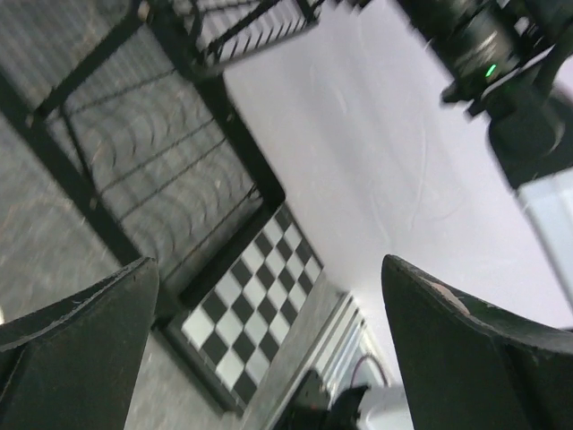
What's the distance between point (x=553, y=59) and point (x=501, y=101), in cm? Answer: 4 centimeters
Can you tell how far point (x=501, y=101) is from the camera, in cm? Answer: 28 centimeters
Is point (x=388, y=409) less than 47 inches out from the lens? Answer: Yes
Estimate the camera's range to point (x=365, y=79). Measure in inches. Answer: 25 inches
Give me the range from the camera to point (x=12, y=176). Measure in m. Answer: 0.38 meters
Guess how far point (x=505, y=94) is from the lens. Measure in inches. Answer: 11 inches
